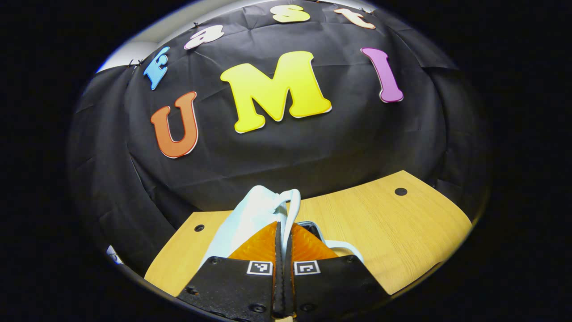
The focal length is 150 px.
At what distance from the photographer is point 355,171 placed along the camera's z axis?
0.497 m

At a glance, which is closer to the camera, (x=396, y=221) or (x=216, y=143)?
(x=396, y=221)

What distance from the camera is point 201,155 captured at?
493 millimetres

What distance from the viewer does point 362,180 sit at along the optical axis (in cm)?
51.6

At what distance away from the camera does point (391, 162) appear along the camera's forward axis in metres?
0.482

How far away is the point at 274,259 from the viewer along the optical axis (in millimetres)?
75

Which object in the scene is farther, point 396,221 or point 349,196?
point 349,196

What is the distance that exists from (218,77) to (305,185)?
57.6 centimetres

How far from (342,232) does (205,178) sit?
549 mm

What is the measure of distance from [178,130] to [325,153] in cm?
60.8

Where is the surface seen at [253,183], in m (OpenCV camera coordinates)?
(-0.122, 0.090, 0.523)

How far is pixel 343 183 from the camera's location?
20.46 inches

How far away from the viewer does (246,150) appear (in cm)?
48.0

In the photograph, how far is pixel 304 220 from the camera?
0.441 metres

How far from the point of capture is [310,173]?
503 millimetres

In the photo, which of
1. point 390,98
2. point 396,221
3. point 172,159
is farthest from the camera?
point 172,159

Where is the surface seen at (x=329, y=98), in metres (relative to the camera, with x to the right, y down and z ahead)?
(0.144, -0.241, 0.407)

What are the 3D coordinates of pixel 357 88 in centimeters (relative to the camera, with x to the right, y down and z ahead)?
(25.2, -29.5, 38.6)

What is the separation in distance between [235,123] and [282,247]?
0.454m

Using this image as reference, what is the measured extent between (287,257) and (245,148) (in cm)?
44.3

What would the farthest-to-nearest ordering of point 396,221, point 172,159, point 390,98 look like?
point 172,159 > point 390,98 > point 396,221

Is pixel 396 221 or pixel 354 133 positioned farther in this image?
pixel 354 133

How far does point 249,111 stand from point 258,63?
213mm
